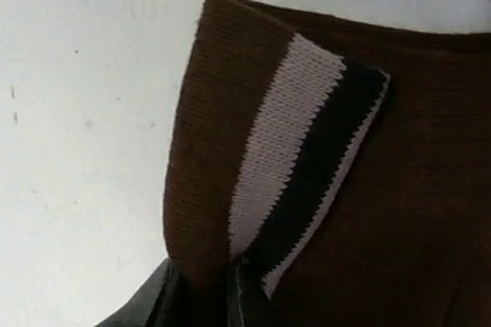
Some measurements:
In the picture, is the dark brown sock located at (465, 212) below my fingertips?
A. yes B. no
B

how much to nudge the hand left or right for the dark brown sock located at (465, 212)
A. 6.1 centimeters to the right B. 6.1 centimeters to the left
A

